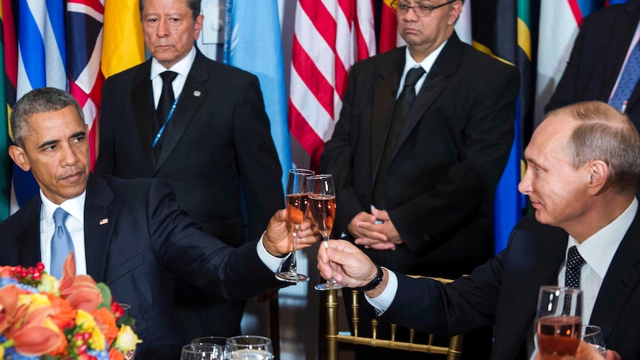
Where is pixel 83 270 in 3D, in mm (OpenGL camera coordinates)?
(-765, -293, -2814)

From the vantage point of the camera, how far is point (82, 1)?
4586 mm

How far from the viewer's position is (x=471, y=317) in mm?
2736

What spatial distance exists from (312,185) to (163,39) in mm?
1925

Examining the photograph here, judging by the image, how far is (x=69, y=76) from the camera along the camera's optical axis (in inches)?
182

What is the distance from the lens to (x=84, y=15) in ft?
15.1

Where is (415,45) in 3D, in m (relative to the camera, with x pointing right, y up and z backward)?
(0.42, 0.59, -3.83)

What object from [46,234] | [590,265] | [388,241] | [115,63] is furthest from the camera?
[115,63]

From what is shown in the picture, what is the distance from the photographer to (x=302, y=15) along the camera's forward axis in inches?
176

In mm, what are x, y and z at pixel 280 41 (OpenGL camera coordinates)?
(-203, 710, -4445)

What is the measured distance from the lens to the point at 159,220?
115 inches

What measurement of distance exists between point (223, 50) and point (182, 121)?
91cm

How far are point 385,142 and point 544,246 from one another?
1.32 meters

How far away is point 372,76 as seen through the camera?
3947 mm

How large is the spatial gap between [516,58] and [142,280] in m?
2.25

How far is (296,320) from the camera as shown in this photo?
4.92 metres

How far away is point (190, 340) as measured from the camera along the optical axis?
3.71 meters

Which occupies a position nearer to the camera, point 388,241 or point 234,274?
point 234,274

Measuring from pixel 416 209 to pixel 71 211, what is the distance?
4.66 feet

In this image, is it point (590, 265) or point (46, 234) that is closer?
point (590, 265)

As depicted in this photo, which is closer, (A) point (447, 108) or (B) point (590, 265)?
(B) point (590, 265)

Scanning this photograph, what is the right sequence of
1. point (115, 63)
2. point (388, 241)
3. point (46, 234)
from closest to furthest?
1. point (46, 234)
2. point (388, 241)
3. point (115, 63)

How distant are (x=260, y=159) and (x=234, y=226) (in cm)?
34
